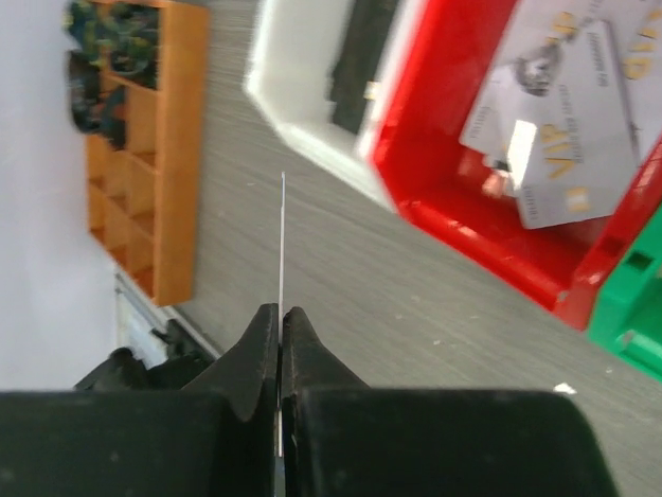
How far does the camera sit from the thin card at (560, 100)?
21.5 centimetres.

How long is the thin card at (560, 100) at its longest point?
8.5 centimetres.

